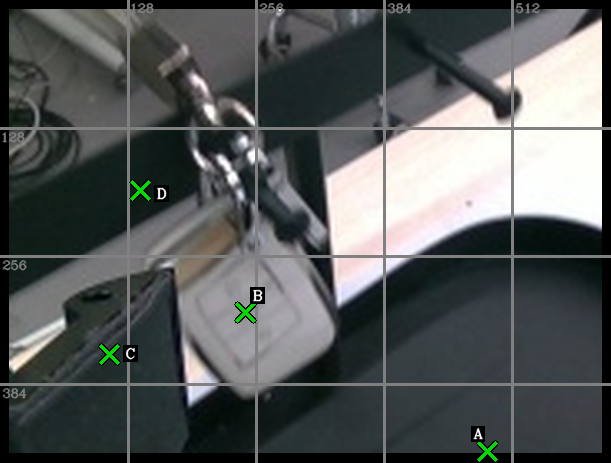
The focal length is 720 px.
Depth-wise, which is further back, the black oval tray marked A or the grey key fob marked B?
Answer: black oval tray
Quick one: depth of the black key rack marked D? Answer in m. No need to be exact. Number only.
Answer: 0.18
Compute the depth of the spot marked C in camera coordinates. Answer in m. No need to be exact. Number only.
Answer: 0.08
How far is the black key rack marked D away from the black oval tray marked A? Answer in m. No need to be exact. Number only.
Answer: 0.21
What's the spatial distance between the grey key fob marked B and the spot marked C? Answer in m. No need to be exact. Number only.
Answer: 0.12
